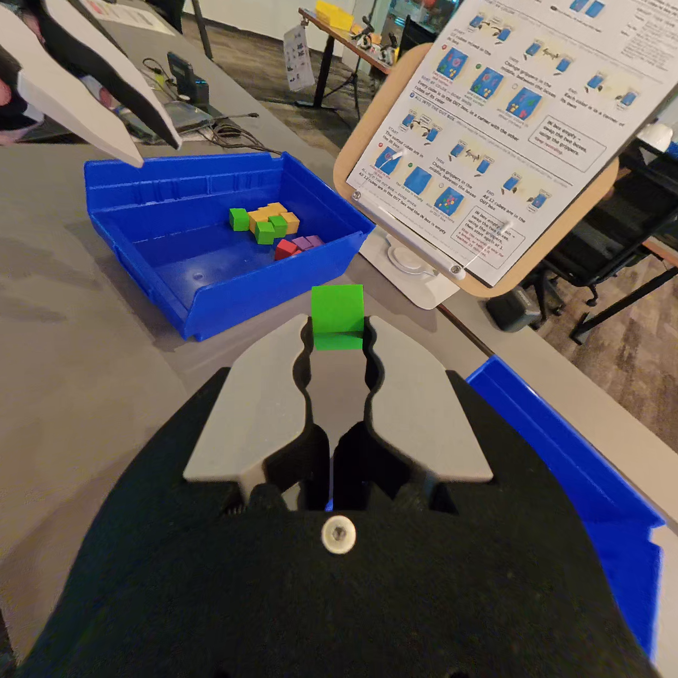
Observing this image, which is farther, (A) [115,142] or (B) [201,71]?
(B) [201,71]

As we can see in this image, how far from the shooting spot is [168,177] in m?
0.369

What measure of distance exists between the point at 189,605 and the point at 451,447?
58mm

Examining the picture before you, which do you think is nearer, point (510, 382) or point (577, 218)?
point (510, 382)

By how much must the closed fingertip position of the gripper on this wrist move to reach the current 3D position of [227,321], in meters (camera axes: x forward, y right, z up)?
(0.194, -0.133, 0.012)

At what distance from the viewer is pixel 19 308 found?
0.967 feet

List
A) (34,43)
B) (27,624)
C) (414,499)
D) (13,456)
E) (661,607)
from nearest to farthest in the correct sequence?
(414,499), (34,43), (27,624), (13,456), (661,607)

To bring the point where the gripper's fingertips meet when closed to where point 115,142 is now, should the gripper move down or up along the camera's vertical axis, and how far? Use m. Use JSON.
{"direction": "up", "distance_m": 0.110}

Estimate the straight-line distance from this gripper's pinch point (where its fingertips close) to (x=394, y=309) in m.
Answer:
0.359

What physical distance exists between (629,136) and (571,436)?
36.8cm

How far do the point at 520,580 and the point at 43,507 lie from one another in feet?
1.049

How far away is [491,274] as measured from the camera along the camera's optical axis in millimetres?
406

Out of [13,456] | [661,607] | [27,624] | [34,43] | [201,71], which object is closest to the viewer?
[34,43]

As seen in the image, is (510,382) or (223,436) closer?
(223,436)

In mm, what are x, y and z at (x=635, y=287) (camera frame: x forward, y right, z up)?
(3057, 3189, 552)

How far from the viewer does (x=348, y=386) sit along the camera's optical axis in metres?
0.369

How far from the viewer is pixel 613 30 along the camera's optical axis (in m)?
0.353

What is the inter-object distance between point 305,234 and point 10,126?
37.4 centimetres

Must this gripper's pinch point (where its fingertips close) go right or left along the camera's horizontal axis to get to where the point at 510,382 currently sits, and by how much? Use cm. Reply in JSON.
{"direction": "right", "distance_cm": 20.1}

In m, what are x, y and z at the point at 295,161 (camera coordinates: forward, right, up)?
(0.464, -0.071, 0.289)

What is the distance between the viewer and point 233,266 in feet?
1.384

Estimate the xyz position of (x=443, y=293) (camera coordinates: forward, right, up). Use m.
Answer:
(0.557, 0.205, 0.088)

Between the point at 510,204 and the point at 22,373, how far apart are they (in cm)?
58.4

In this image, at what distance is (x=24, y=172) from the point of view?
40.1 cm

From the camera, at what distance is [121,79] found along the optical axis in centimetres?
18.6

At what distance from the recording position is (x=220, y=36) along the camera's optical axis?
367.6 cm

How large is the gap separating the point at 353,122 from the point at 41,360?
409.6cm
